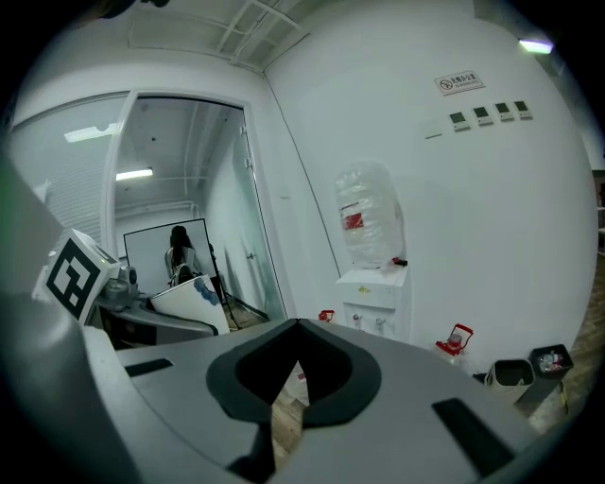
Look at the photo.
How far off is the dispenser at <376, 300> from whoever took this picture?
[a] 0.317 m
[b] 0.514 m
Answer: b
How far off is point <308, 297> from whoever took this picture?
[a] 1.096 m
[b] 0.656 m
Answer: a
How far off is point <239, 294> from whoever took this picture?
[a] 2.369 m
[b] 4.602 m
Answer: a
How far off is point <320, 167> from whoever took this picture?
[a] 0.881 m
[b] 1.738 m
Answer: a
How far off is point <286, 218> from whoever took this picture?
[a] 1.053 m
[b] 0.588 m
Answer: a
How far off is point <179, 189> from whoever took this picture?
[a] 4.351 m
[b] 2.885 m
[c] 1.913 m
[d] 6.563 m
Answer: b
